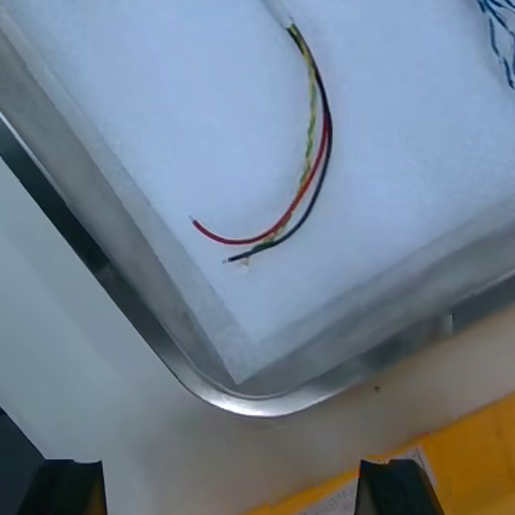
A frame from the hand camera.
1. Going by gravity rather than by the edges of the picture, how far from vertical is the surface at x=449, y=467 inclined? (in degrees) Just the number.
7
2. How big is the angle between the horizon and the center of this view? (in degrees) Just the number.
65
